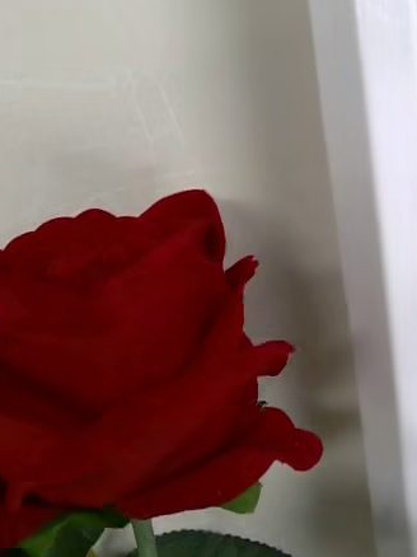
In terms of distance to the camera, between the point at (125,71) and the point at (113,472) the larger belongs to the point at (125,71).
In terms of distance to the camera, between the point at (365,148) and the point at (261,79) the larger belongs to the point at (261,79).
In terms of distance to the camera, between the point at (378,197) and the point at (12,73) the larger belongs to the point at (12,73).
Relative to the camera, the point at (57,459) sits at a depth of 3.5 inches.
Measured point to point, the point at (261,79) and the point at (113,472) are 4.0 inches apart.
Taking depth into account, the point at (378,197) and the point at (125,71) are 3.0 inches apart.
